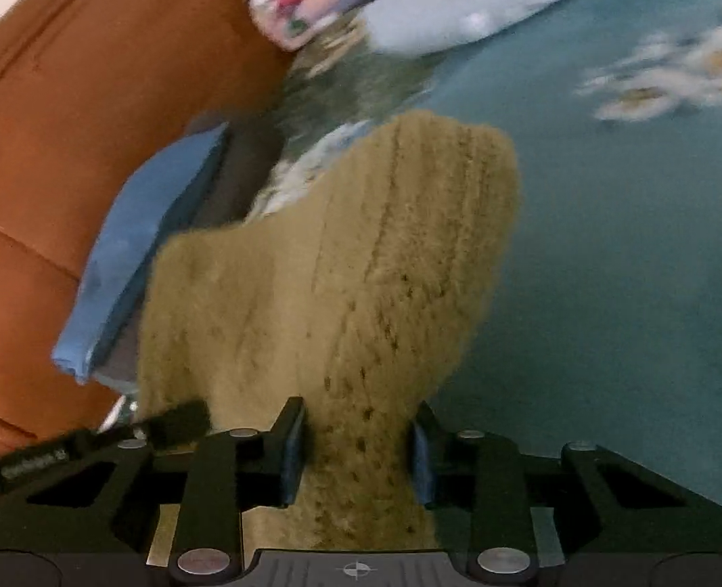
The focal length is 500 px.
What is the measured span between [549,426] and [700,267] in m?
0.102

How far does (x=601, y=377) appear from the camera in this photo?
209 mm

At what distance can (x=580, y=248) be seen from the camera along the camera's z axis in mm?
254

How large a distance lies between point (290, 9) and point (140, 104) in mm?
380

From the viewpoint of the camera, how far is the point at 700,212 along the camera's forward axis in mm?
203

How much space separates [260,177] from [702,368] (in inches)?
26.06

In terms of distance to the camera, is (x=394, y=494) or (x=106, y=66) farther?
(x=106, y=66)

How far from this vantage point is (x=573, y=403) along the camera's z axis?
214 millimetres

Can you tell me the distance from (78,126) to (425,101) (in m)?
0.637

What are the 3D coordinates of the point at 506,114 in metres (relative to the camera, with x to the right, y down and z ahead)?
(0.114, -0.139, 0.367)

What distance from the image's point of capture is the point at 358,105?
0.624 metres

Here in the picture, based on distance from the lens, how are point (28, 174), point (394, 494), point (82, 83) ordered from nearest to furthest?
point (394, 494) → point (28, 174) → point (82, 83)

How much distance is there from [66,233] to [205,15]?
0.577m

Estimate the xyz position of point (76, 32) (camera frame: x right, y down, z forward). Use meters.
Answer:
(-0.559, -0.516, 0.787)

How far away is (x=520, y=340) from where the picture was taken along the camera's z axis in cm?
25.7

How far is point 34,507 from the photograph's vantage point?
60 mm

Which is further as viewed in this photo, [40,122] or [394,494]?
[40,122]

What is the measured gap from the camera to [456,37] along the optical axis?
446 millimetres

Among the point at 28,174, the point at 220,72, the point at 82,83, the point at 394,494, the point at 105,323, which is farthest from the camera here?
the point at 220,72

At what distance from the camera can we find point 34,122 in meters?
0.718

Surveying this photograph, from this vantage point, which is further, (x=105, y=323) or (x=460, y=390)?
(x=105, y=323)

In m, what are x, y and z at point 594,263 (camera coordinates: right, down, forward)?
(0.120, -0.016, 0.242)

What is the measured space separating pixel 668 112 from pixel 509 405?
19.2 centimetres
